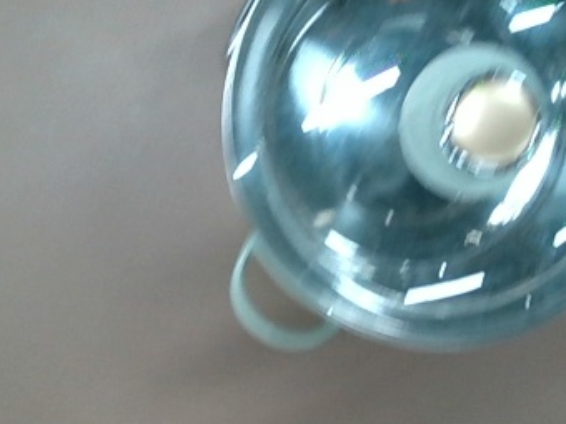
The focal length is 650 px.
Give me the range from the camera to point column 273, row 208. 349 mm from the camera.
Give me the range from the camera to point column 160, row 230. 472 mm from the camera.
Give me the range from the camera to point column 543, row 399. 503 mm from the camera.
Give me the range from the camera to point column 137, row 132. 462 mm from the camera.
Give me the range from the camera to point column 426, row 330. 361 mm from the camera.
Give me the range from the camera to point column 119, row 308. 478 mm from the camera.
